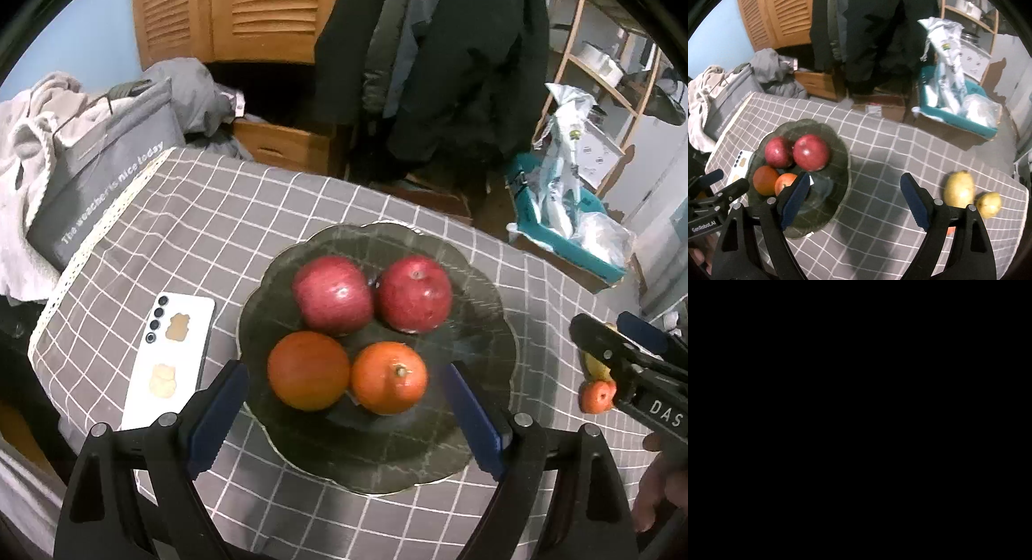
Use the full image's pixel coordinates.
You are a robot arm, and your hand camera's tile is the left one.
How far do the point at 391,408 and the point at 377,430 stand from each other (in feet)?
0.13

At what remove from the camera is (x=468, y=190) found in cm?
73.5

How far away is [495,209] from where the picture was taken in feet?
1.79

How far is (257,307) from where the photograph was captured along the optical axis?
229 millimetres

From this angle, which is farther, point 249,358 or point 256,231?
point 256,231

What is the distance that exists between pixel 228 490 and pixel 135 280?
0.25 meters

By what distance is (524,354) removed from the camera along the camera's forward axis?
0.24 m

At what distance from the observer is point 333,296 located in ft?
0.70

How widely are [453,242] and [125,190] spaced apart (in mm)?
472

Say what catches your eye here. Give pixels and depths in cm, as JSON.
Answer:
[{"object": "apples", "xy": [414, 294], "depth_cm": 22.3}]

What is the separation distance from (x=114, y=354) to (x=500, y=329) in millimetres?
398

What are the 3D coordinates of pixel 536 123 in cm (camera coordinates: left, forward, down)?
(-38.7, 38.1, -31.9)

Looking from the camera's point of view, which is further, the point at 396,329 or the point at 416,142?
the point at 416,142

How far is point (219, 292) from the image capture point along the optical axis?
0.889ft

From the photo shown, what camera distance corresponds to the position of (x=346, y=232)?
29.0 cm

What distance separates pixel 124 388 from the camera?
0.19 meters

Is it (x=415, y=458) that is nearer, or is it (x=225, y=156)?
(x=415, y=458)

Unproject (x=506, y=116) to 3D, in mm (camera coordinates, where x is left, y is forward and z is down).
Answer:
(-328, 410, -334)
